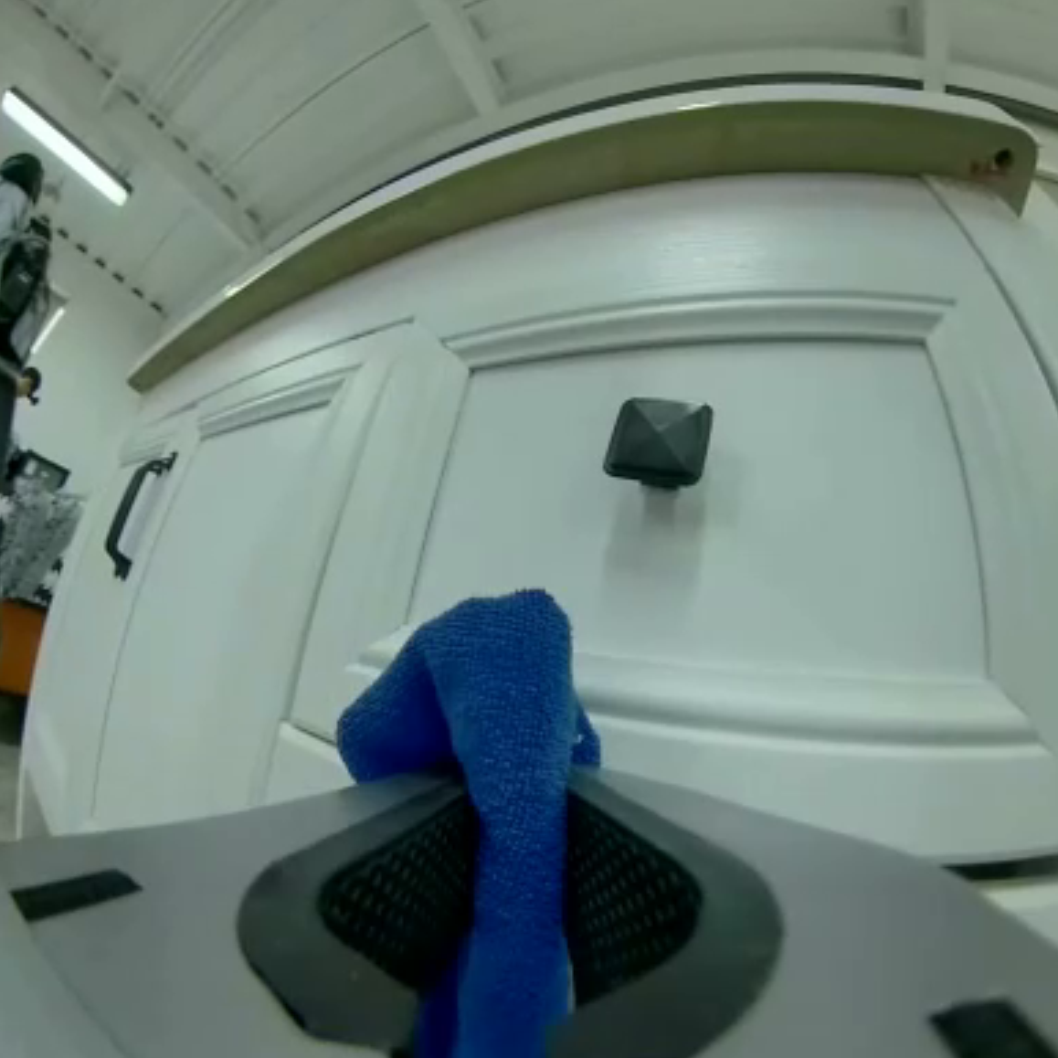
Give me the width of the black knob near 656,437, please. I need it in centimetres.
about 2.9 cm
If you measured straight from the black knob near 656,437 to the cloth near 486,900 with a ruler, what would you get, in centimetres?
about 13.0 cm
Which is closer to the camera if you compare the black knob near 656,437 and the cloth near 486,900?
the cloth
